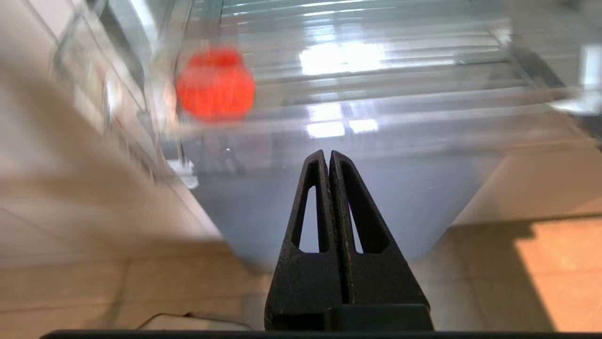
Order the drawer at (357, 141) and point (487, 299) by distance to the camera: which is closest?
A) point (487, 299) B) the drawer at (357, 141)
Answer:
B
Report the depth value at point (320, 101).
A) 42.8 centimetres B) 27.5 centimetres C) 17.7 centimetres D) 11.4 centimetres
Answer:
A
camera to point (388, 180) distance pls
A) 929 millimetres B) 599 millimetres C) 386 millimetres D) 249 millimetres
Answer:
B
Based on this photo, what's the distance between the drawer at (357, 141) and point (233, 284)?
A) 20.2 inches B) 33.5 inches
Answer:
B
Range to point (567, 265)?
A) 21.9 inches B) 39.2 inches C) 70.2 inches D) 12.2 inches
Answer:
B
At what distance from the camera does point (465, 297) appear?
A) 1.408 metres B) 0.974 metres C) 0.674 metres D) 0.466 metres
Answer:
B
